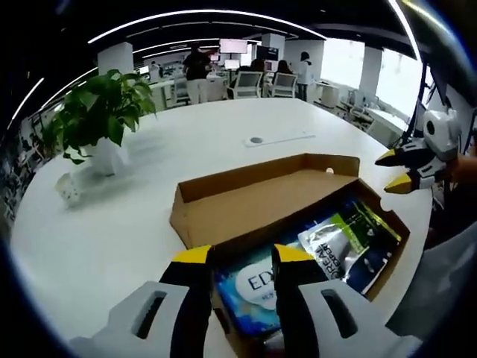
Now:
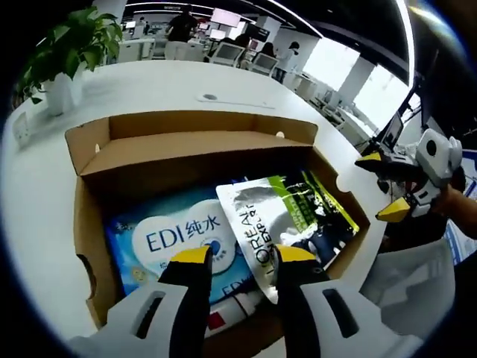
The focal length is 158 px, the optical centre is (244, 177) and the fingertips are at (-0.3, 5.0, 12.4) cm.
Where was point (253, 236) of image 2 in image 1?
[328, 264]
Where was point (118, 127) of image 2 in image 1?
[188, 193]
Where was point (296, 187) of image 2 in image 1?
[351, 219]
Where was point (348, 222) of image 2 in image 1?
[393, 235]
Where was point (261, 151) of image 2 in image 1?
[323, 199]
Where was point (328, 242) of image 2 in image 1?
[378, 255]
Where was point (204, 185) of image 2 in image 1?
[285, 231]
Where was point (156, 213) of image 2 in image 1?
[252, 261]
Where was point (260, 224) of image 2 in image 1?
[331, 255]
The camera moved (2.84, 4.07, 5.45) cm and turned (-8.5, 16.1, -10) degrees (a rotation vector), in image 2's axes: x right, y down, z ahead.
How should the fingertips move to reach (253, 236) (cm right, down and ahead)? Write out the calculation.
Match in image 1: (328, 264)
Lens distortion: too large to triangulate
Depth by eye ≈ 12.8 cm
Right of the camera ≈ 0.8 cm
Down from the camera ≈ 5.0 cm
Offset = (right, down, depth) - fingertips = (0.8, 5.0, 12.8) - (-0.3, 5.0, 12.4) = (1.1, 0.0, 0.4) cm
Is that point where the fingertips would close? yes
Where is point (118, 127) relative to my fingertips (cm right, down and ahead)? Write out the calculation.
Match in image 1: (188, 193)
Lens distortion: too large to triangulate
Depth by eye ≈ 17.9 cm
Right of the camera ≈ -19.7 cm
Down from the camera ≈ -7.8 cm
Offset = (right, down, depth) - fingertips = (-19.7, -7.8, 17.9) - (-0.3, 5.0, 12.4) = (-19.4, -12.8, 5.5) cm
Is that point where the fingertips would close? no
